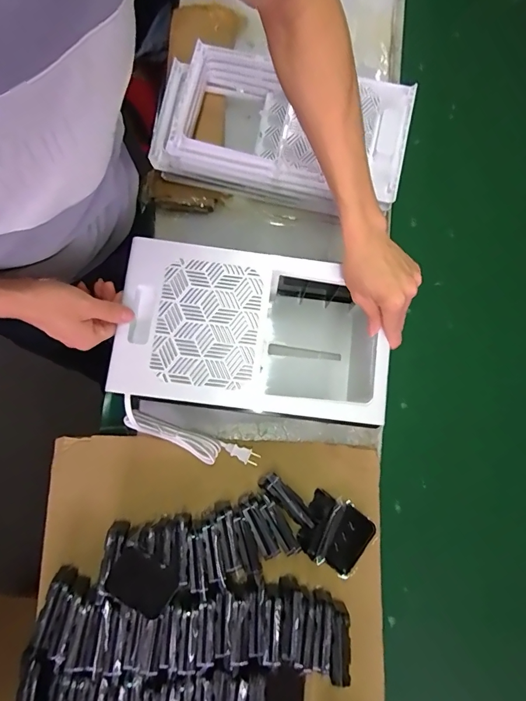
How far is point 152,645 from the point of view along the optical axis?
50.1 centimetres

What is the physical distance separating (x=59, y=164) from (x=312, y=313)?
43.2cm

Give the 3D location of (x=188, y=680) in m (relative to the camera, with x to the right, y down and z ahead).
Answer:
(-0.095, 0.422, 0.496)

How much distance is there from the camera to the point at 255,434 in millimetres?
611

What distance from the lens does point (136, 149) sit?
1.769 ft

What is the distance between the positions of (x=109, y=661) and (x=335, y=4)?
777 millimetres

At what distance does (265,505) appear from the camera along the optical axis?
53.6 cm

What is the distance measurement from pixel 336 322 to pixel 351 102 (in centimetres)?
33.0

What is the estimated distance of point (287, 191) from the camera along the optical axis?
0.63 meters

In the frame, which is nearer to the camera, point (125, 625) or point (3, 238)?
point (3, 238)

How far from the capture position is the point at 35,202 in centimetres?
32.5

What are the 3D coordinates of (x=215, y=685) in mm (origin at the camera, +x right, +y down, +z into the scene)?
(-61, 429, 497)

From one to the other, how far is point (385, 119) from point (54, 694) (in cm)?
89.9

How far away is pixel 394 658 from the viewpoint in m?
0.59

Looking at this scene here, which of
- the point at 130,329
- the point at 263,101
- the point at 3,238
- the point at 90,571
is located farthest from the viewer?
the point at 263,101

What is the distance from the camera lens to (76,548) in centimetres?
56.0

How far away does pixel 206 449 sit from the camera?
1.902 ft

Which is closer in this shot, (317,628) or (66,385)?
(317,628)

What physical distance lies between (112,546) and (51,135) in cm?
48.3

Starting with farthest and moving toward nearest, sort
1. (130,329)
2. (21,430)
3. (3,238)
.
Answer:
(21,430) > (130,329) > (3,238)

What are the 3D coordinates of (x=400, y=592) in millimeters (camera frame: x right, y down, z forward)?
(209, 369, 592)

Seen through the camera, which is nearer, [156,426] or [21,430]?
[156,426]

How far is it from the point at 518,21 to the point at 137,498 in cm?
118.2
